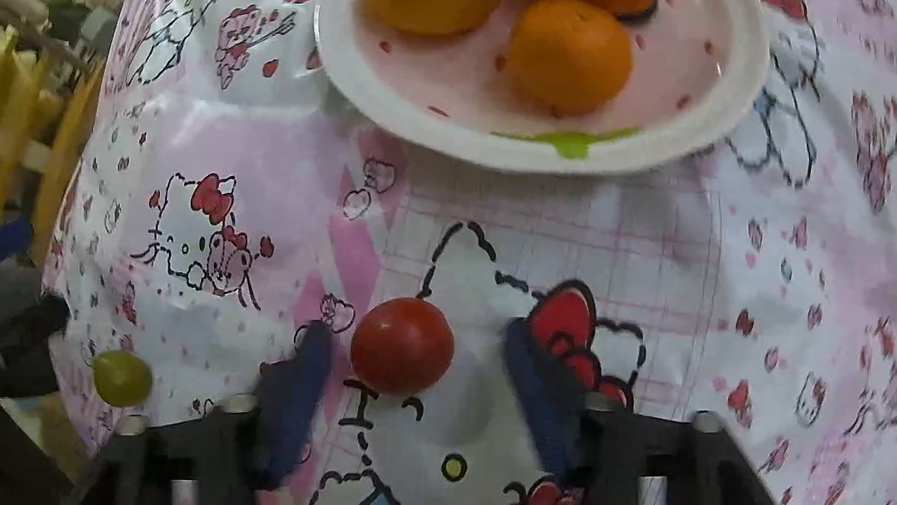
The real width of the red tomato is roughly 3 centimeters.
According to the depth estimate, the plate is 15 centimeters from the camera.
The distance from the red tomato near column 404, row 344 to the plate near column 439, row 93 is 9 centimeters.
